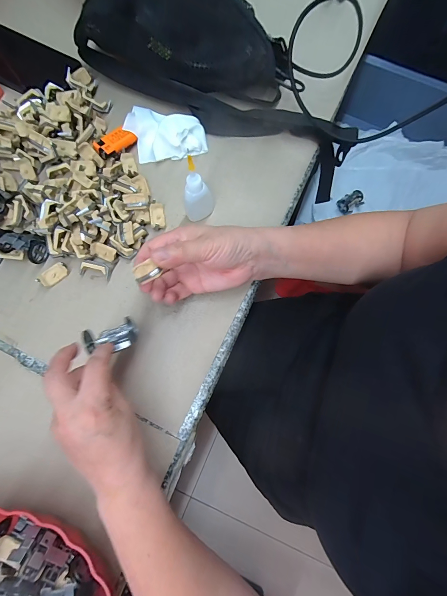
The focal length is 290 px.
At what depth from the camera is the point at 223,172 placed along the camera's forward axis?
1.256 feet

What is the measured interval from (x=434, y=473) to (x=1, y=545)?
36.7 cm

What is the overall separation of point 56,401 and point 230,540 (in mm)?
1013

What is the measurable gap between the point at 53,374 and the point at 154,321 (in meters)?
0.13

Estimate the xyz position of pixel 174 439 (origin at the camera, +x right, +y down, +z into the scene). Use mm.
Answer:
(-54, 153, 302)

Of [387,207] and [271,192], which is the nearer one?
[271,192]

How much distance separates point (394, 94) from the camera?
2.136ft

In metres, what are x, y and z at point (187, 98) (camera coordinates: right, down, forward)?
(-0.048, -0.261, 0.389)

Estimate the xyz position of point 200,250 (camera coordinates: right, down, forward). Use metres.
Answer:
(-0.021, -0.042, 0.258)

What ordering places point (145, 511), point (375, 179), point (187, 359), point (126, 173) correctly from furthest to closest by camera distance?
point (375, 179) → point (126, 173) → point (187, 359) → point (145, 511)

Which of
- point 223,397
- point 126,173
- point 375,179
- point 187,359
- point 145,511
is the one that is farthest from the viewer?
point 375,179

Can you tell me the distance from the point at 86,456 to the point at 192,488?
0.90 meters

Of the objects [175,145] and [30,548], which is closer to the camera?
[30,548]

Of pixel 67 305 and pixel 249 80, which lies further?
pixel 249 80

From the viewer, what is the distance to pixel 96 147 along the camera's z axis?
14.32 inches

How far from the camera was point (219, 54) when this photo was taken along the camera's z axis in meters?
0.36

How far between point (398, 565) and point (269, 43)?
19.71 inches

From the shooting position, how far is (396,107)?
0.67 metres

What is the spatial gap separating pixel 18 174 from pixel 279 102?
366mm

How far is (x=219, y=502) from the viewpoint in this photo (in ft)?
3.06

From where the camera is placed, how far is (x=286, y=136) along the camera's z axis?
395mm

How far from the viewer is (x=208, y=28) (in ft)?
1.15

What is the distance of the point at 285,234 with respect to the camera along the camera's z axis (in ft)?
1.02
